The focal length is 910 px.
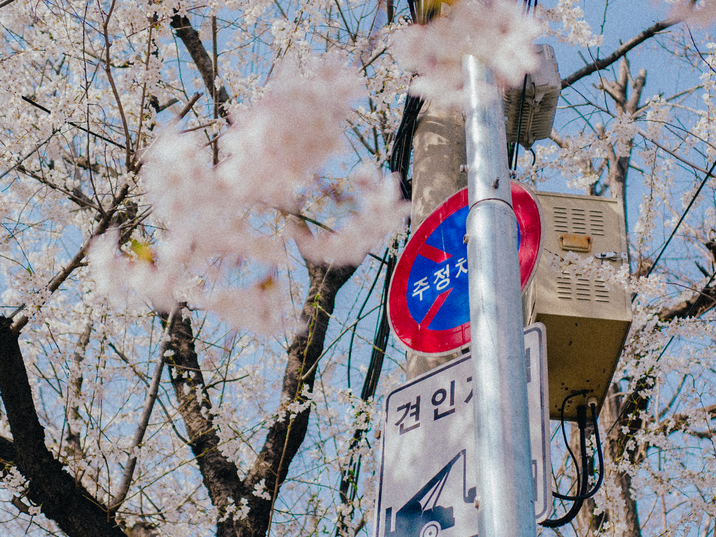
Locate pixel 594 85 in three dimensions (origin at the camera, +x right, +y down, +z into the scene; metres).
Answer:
(1.65, -1.28, 6.30)

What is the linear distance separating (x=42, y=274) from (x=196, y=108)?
7.18 ft

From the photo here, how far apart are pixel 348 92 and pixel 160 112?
1.59 meters

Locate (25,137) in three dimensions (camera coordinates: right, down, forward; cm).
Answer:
(-178, -70, 522)

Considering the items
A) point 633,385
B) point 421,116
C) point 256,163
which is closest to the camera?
point 421,116

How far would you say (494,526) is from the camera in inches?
64.3

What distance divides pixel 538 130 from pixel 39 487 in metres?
2.64

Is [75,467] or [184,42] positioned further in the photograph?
[184,42]

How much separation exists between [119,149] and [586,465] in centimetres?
433

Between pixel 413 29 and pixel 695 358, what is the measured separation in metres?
2.79

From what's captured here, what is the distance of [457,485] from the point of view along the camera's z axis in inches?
90.1

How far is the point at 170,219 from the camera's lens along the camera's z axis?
199 inches

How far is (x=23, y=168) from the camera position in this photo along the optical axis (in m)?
5.88

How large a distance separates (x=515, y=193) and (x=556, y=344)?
51 centimetres

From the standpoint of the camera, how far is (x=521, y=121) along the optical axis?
12.7ft

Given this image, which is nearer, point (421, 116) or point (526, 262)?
point (526, 262)

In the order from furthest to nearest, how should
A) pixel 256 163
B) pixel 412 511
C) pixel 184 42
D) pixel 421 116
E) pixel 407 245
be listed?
pixel 184 42 > pixel 256 163 > pixel 421 116 > pixel 407 245 > pixel 412 511

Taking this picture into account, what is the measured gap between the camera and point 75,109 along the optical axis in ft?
17.5

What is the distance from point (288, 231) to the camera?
5587mm

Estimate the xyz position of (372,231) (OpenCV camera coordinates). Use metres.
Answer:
(0.09, -0.21, 5.22)

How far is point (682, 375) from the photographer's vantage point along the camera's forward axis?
557 centimetres

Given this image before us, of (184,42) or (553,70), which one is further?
(184,42)

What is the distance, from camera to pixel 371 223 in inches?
205
